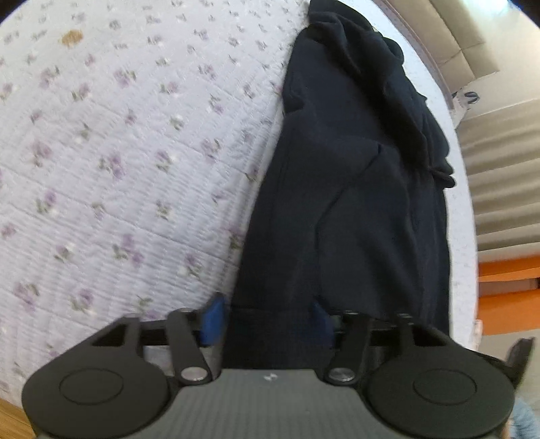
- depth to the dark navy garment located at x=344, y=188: 8.2 inches
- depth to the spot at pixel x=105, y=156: 4.7 inches
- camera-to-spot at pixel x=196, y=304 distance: 5.6 inches
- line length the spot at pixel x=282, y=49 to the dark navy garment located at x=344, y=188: 7.3 inches
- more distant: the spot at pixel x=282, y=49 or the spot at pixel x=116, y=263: The spot at pixel x=282, y=49
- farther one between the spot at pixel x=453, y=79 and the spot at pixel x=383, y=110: The spot at pixel x=453, y=79
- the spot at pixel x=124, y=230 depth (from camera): 4.8 inches
